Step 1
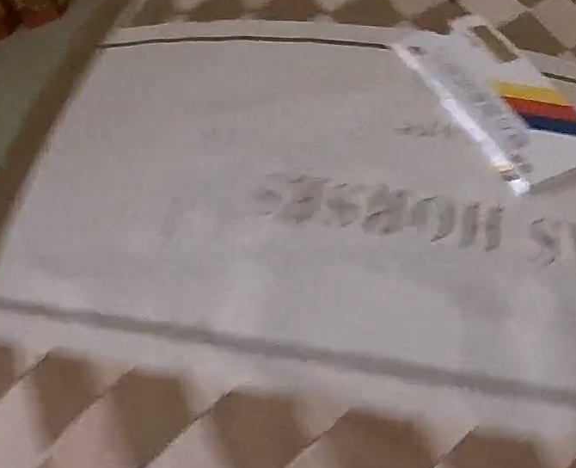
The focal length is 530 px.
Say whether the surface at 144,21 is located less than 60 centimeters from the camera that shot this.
yes
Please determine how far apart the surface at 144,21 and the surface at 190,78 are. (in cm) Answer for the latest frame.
11.0 centimeters
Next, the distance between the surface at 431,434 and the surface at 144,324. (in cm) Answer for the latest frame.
I get 17.0 centimeters.
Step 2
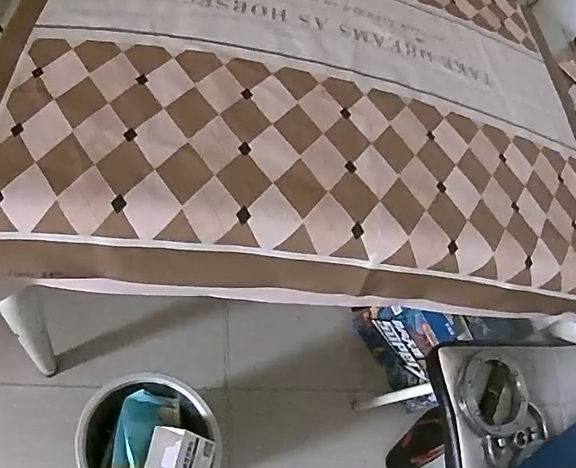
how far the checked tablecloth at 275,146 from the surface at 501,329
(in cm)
Roughly 80.6 centimeters.
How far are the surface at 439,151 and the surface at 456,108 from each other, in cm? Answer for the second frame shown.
About 10.5 centimeters, straight-line.
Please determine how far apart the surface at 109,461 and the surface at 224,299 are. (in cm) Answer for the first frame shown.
About 11.0 centimeters apart.
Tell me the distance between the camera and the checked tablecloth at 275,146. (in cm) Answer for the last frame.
56.7 centimeters.
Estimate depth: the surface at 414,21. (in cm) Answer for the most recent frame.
About 80.1 centimeters from the camera.
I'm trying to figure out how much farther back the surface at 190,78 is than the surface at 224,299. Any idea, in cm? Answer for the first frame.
The surface at 190,78 is farther by 9.8 centimeters.
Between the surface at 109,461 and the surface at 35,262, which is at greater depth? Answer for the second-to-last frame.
The surface at 35,262 is further away.
